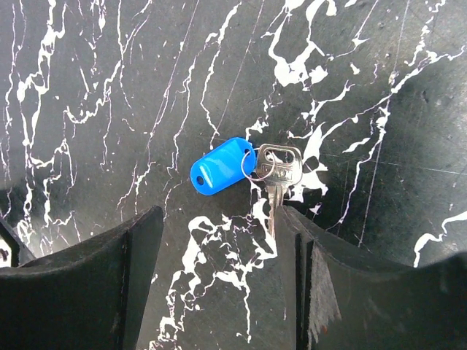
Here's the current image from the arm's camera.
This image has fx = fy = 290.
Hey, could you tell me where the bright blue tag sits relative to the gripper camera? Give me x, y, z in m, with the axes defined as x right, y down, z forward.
(-0.009, -0.004, 0.161)
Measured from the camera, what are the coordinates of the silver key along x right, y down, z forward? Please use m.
(0.027, -0.002, 0.147)
